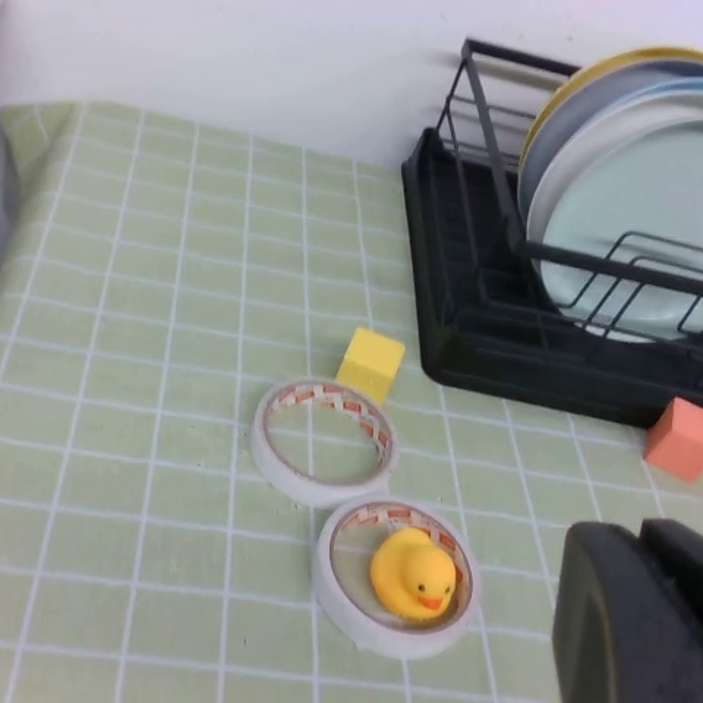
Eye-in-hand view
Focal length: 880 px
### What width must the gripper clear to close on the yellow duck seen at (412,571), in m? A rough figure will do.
~0.05 metres

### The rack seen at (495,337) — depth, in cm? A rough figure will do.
~65 centimetres

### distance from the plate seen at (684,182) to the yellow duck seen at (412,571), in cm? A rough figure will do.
~38 centimetres

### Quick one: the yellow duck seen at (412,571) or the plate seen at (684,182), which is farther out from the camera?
the plate

